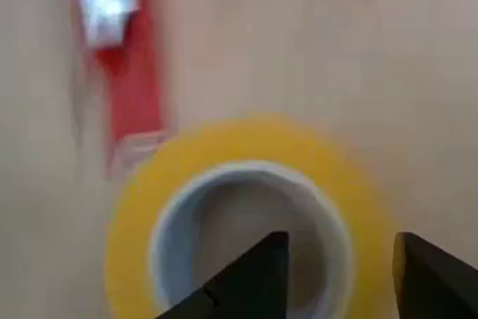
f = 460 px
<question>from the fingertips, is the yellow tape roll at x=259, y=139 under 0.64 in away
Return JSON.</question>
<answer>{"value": false}</answer>
